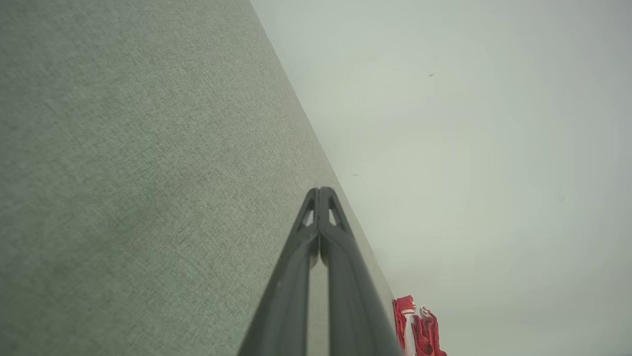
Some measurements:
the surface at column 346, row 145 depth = 65.4 cm
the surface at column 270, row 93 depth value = 33.0 cm
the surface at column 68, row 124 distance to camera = 11.5 cm
